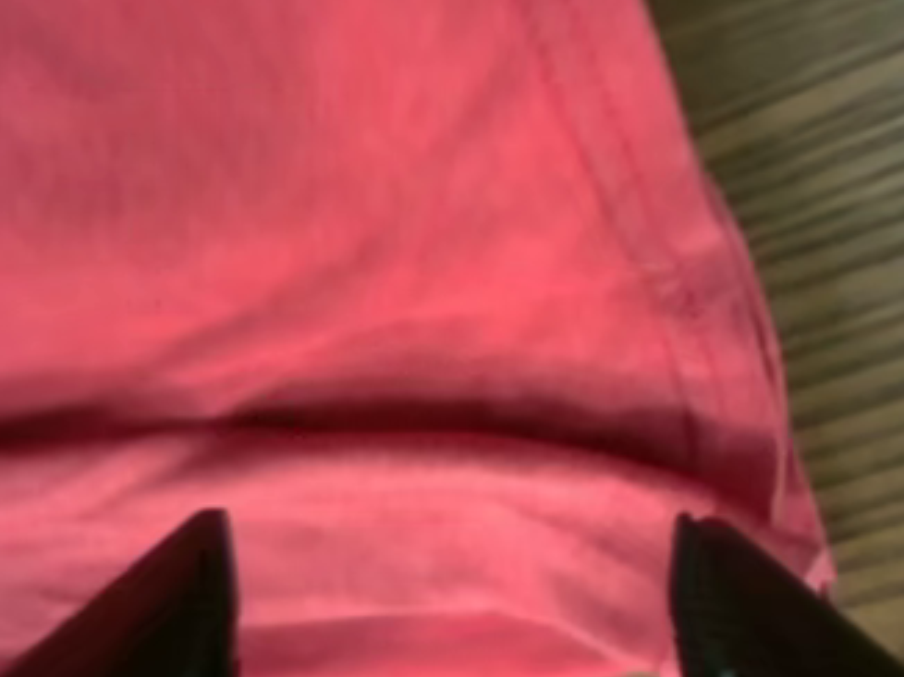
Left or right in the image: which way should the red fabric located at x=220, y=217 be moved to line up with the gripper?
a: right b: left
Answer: a
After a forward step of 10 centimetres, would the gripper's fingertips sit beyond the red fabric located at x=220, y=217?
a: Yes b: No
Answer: a
